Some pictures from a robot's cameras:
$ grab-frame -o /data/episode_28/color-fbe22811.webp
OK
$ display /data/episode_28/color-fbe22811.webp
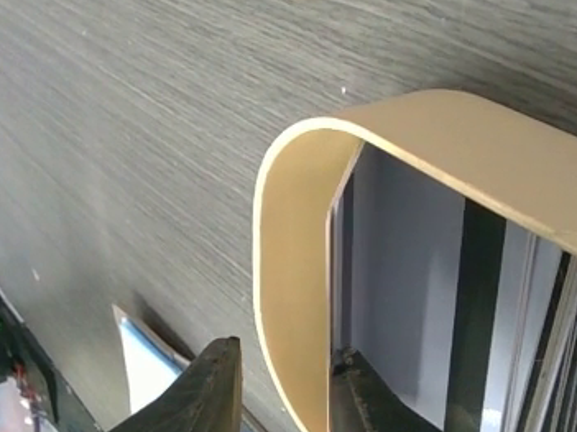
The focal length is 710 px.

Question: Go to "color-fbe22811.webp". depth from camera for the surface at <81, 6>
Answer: The camera is 13.5 in from the surface at <81, 6>.

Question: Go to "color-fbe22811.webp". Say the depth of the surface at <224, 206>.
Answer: Depth: 11.4 in.

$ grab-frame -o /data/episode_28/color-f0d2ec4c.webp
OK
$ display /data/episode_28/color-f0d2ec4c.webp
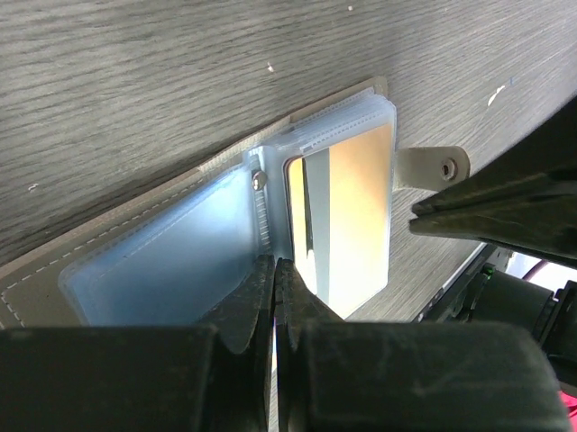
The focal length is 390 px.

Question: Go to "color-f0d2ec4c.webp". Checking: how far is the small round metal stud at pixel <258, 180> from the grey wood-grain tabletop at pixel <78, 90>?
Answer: I'd say 2.4 in.

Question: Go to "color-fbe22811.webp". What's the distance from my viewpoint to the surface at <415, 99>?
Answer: Roughly 6.2 in.

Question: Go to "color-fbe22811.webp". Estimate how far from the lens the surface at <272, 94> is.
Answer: Looks like 9.4 in.

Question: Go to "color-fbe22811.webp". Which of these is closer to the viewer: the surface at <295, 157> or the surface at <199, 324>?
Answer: Going with the surface at <295, 157>.

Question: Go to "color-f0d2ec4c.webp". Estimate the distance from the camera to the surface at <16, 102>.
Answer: I'd estimate 3.1 in.

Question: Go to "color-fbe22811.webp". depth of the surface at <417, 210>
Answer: I'd say 6.8 in.

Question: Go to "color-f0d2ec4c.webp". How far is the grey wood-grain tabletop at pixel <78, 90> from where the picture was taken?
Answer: 3.4 in from the camera.

